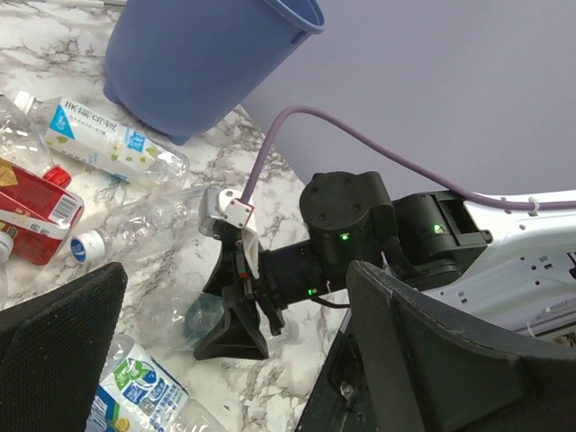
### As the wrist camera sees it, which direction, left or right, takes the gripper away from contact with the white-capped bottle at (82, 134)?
right

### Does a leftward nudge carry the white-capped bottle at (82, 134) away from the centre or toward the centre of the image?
away from the centre

